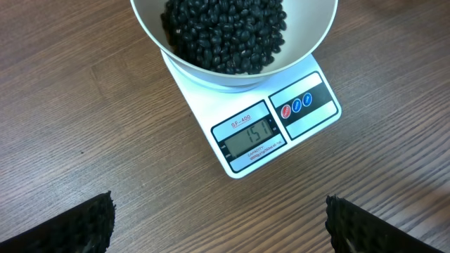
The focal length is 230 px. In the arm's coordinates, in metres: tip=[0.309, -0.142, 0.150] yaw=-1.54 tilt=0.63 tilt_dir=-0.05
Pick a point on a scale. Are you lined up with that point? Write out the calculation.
Scale: pixel (281, 130)
Spot straight below the gripper: (216, 181)
Gap right in the image ≈ 0.070 m
Gap up in the image ≈ 0.056 m
Image right, in the arm's axes = (cos(yaw), sin(yaw)) = (cos(-1.54), sin(-1.54)) = (0.031, -1.000)
Image up, in the arm's axes = (-sin(yaw), cos(yaw)) = (1.000, 0.031)
Move = gap right * image right + gap up * image up = 0.070 * (0.031, -1.000) + 0.056 * (1.000, 0.031) = (0.058, -0.068) m
Target = tip + move = (0.309, -0.142) + (0.058, -0.068) = (0.367, -0.210) m
Length of the move = sqrt(0.058^2 + (-0.068)^2) = 0.089 m
Lined up (within 0.02 m)? 0.089 >= 0.02, so no
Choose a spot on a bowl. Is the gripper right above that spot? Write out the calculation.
Bowl: pixel (309, 42)
Spot straight below the gripper: (216, 181)
Gap right in the image ≈ 0.075 m
Gap up in the image ≈ 0.120 m
Image right, in the arm's axes = (cos(yaw), sin(yaw)) = (cos(-1.54), sin(-1.54)) = (0.031, -1.000)
Image up, in the arm's axes = (-sin(yaw), cos(yaw)) = (1.000, 0.031)
Move = gap right * image right + gap up * image up = 0.075 * (0.031, -1.000) + 0.120 * (1.000, 0.031) = (0.122, -0.071) m
Target = tip + move = (0.309, -0.142) + (0.122, -0.071) = (0.431, -0.213) m
Length of the move = sqrt(0.122^2 + (-0.071)^2) = 0.141 m
Lined up (within 0.02 m)? 0.141 >= 0.02, so no
